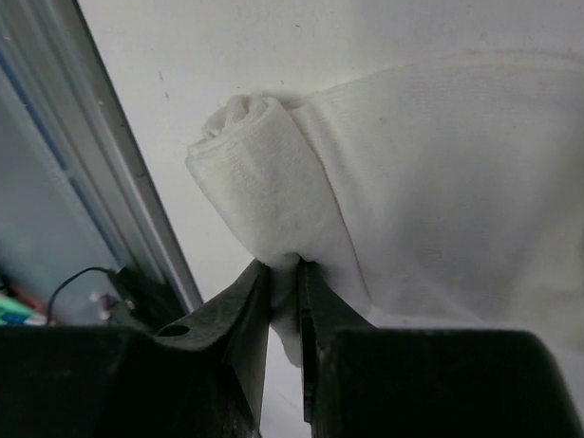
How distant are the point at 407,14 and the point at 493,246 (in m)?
0.07

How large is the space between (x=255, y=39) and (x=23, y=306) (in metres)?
0.65

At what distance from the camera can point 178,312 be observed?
279mm

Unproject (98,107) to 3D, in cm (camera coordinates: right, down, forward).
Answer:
(-9.3, -5.3, 17.9)

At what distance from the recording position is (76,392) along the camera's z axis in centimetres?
3.1

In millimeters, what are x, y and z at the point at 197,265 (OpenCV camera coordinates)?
(-57, 29, 229)

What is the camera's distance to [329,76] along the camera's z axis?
108 mm

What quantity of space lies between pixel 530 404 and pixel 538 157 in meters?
0.08

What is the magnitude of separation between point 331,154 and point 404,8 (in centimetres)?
4.9

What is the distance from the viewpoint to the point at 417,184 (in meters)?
0.12

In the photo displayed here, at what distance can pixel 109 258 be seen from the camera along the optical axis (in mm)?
286

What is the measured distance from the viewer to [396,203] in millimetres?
123

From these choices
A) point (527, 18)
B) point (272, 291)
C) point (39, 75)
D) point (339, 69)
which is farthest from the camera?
point (39, 75)

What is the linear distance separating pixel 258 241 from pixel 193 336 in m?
0.06

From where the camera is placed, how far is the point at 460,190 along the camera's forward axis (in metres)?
0.11

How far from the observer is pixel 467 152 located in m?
0.10

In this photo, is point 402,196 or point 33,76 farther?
point 33,76

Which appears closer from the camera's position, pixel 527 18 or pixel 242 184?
pixel 527 18

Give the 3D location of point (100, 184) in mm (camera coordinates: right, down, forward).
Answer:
(-116, -21, 226)

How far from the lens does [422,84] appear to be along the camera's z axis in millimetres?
96

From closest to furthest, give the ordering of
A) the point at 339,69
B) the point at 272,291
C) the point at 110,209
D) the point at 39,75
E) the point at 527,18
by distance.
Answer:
the point at 527,18
the point at 339,69
the point at 272,291
the point at 39,75
the point at 110,209

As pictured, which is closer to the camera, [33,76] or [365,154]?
[365,154]

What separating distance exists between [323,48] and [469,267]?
0.08 metres
